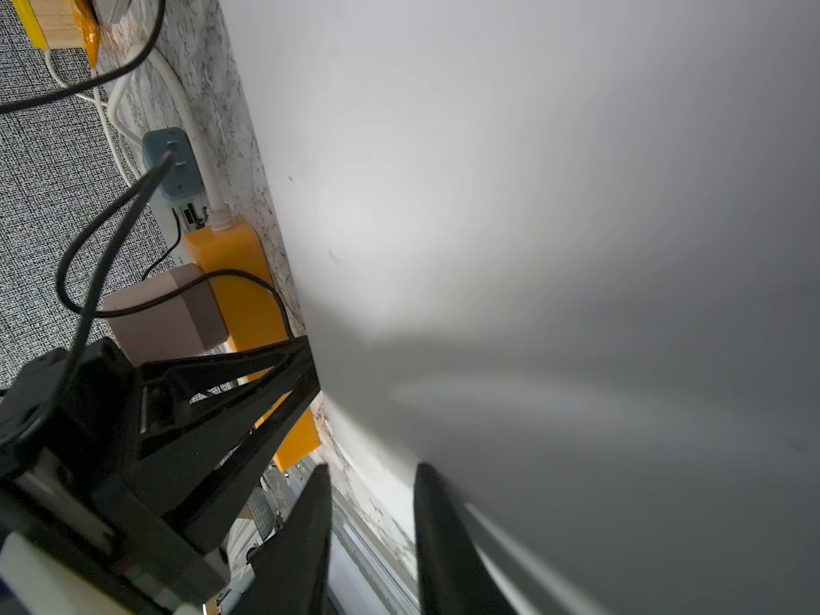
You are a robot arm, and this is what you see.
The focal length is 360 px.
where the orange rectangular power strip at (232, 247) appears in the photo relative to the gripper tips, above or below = above
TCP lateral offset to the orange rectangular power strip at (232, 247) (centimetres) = left 8
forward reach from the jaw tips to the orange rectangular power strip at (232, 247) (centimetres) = 12
